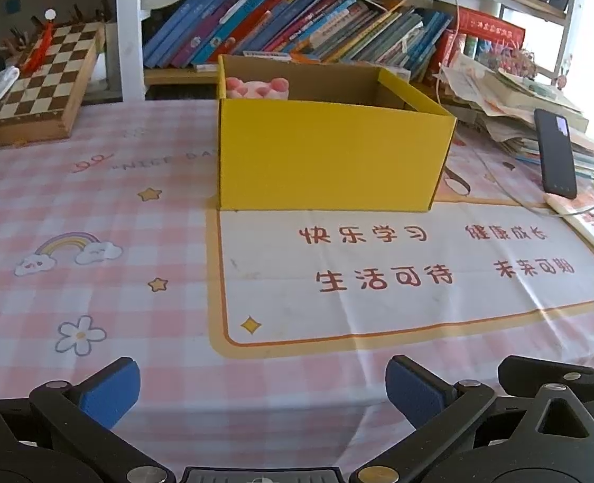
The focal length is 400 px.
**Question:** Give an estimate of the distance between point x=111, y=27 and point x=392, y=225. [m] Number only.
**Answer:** 0.617

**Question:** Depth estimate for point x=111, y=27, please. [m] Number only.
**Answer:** 0.601

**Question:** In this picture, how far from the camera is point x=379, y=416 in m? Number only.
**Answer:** 0.248

